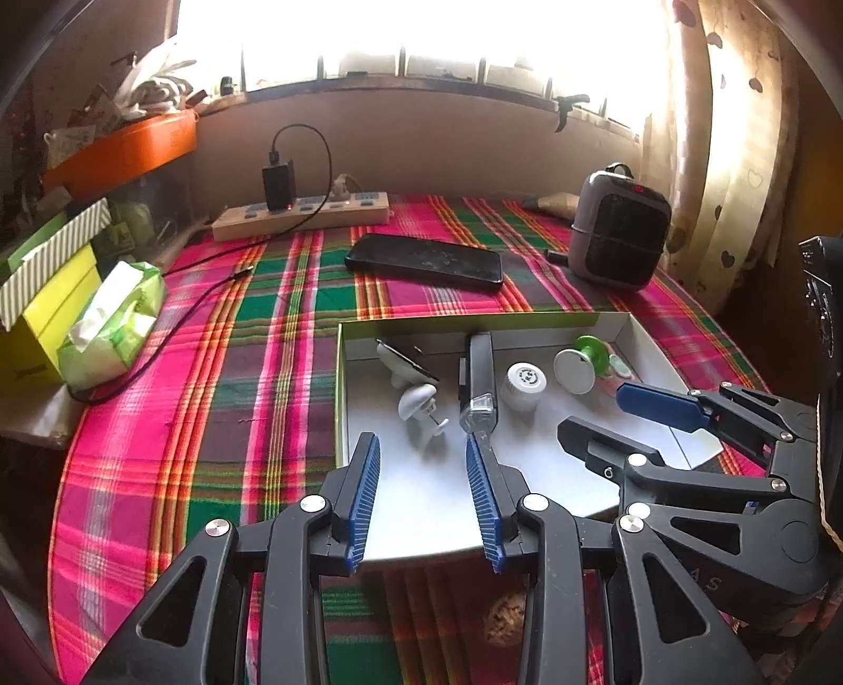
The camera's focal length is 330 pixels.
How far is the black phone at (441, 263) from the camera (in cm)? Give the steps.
Actual size ≈ 15.9 cm
Opposite edges: (350, 250), (502, 273)
Size in pixels = √((502 - 350)² + (273 - 250)²) = 154 px
Depth = focal length · actual size / size in pixels = 330 · 15.9 / 154 = 34.1 cm
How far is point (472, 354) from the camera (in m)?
0.202
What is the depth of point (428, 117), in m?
0.440
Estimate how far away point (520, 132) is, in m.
0.469
